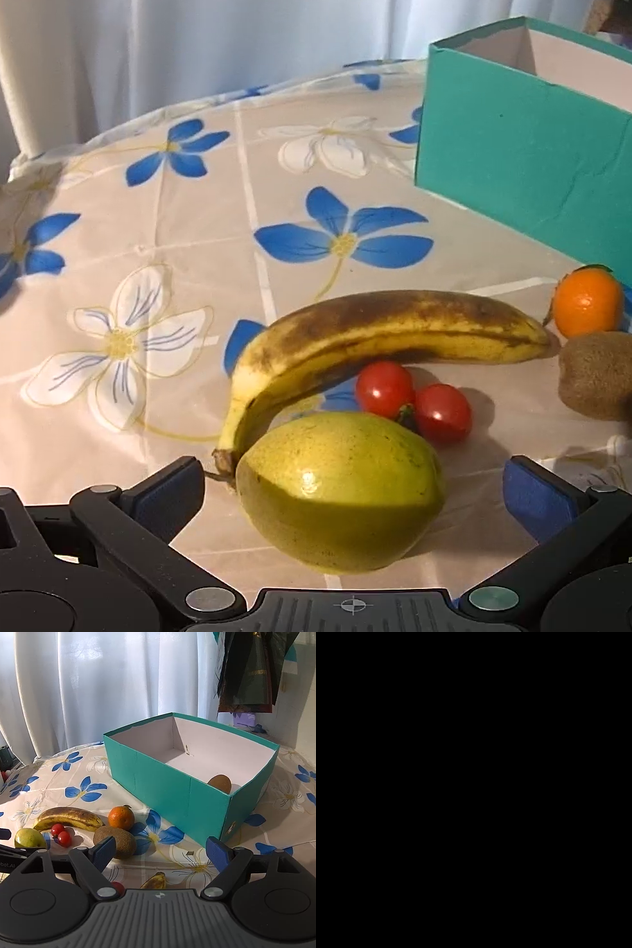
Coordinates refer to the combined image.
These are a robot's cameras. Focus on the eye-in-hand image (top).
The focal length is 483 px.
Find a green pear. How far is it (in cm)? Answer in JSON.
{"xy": [344, 495], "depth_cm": 14.0}
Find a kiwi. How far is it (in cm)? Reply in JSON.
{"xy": [616, 376], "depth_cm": 19.7}
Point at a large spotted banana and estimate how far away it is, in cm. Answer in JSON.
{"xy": [382, 332], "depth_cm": 21.7}
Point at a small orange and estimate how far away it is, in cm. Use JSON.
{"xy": [588, 303], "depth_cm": 22.4}
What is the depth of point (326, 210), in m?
0.32
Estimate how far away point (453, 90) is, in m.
0.27
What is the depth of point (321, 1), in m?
0.46
